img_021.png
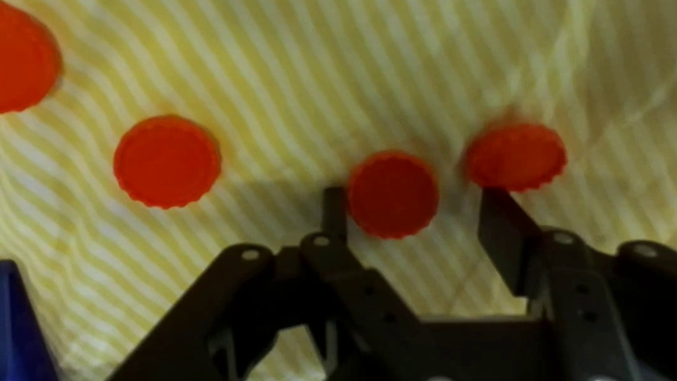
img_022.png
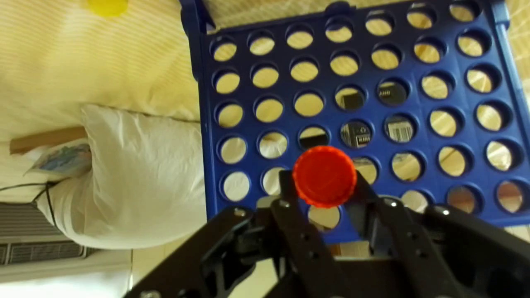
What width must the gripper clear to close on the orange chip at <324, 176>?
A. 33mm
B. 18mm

A.

